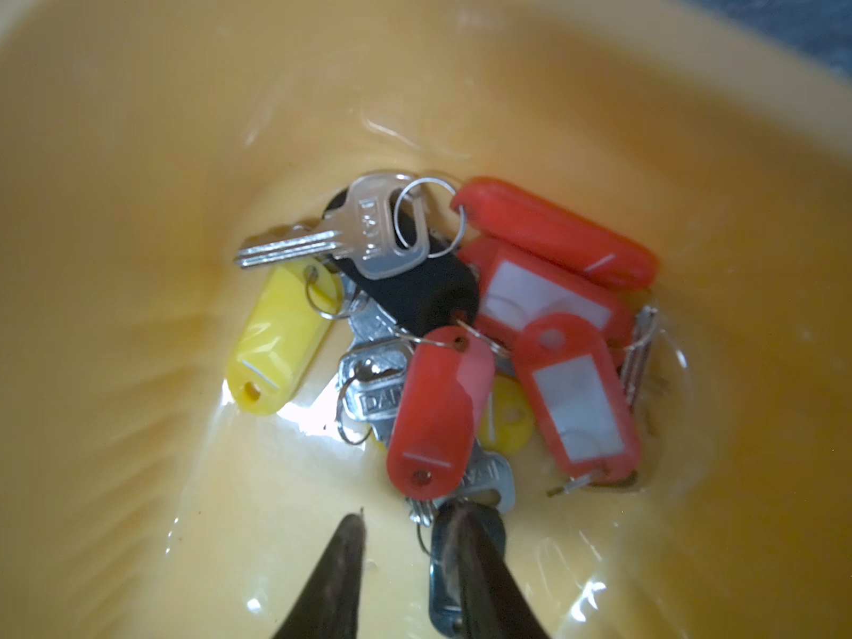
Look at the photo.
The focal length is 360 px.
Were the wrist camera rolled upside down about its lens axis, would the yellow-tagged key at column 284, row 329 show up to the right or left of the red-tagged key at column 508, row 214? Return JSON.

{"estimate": "right"}

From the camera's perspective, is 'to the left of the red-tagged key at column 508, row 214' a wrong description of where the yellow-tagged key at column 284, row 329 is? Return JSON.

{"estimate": "no"}

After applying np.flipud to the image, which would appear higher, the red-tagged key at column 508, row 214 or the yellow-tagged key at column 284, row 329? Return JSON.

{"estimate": "the yellow-tagged key"}

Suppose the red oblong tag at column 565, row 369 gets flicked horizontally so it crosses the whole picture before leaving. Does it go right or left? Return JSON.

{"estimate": "left"}

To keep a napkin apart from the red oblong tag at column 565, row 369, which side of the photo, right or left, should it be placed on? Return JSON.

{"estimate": "left"}

